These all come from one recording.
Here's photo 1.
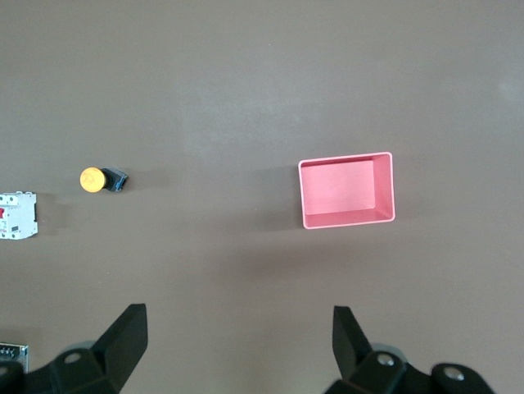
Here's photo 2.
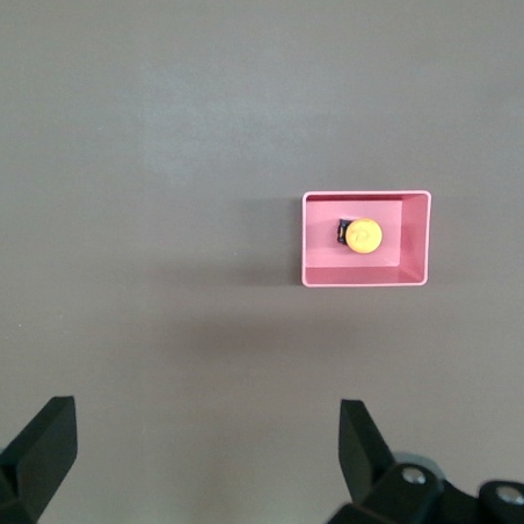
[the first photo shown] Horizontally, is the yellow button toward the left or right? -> left
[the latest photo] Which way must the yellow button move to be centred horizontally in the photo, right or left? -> left
